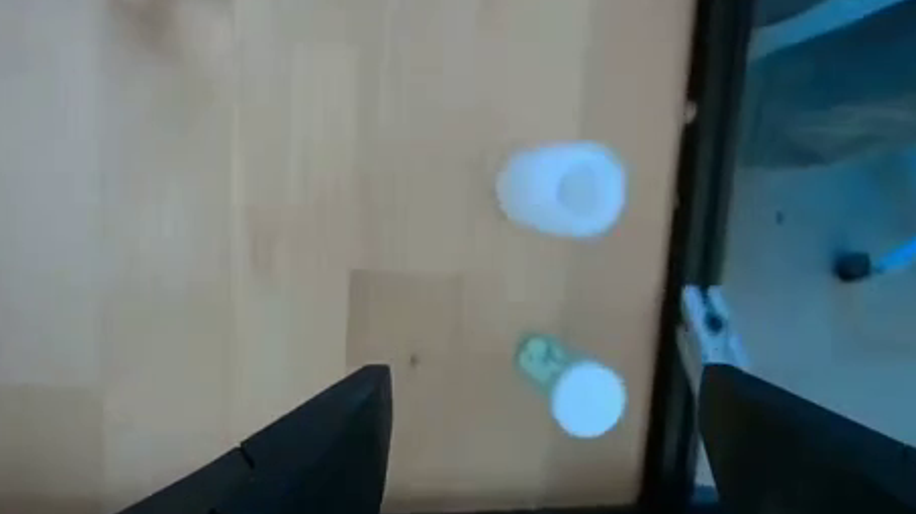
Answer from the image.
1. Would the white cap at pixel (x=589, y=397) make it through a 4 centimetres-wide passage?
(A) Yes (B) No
(A) Yes
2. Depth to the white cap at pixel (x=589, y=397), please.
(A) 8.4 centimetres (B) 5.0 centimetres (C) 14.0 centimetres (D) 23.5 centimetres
(D) 23.5 centimetres
